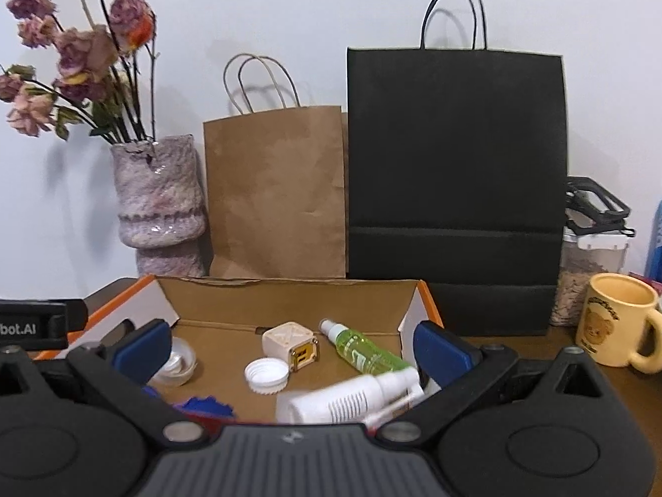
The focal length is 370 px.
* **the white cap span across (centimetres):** 4
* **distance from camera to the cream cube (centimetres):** 35
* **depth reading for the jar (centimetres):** 35
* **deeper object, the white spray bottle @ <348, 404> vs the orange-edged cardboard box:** orange-edged cardboard box
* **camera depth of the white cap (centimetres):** 33
